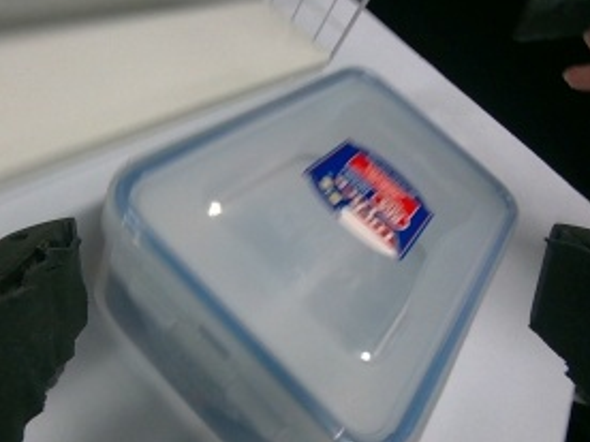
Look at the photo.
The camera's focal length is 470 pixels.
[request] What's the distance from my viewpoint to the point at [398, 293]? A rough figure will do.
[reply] 17cm from the camera.
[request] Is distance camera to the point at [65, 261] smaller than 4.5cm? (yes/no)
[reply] no
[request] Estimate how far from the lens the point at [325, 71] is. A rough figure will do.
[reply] I'd estimate 40cm.
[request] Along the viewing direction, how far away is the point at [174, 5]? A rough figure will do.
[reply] Approximately 32cm.
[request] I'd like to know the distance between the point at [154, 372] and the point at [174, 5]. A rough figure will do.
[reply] They're about 26cm apart.
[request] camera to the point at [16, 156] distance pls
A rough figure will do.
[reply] Roughly 19cm.
